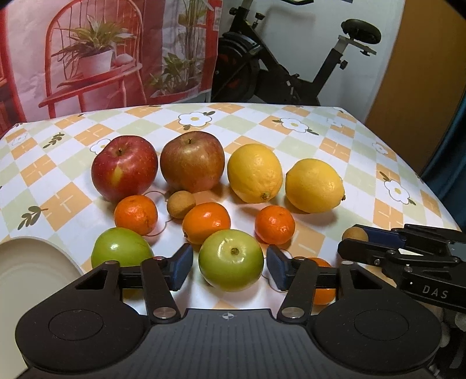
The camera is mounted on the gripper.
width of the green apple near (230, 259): 4.3 centimetres.
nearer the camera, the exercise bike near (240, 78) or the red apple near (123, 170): The red apple.
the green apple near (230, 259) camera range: 13.2 centimetres.
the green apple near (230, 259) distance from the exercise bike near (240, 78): 127.9 centimetres.
